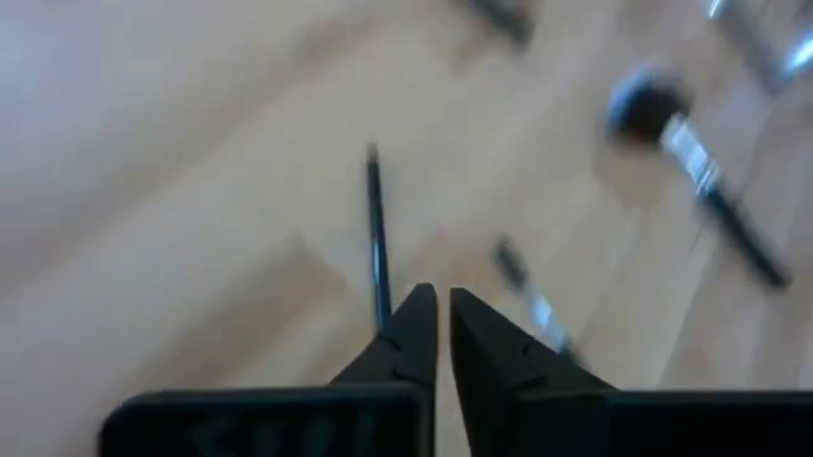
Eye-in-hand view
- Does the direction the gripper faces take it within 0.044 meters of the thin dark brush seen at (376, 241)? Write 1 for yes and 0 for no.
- 1
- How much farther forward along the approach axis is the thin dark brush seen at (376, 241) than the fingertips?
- approximately 0.069 meters
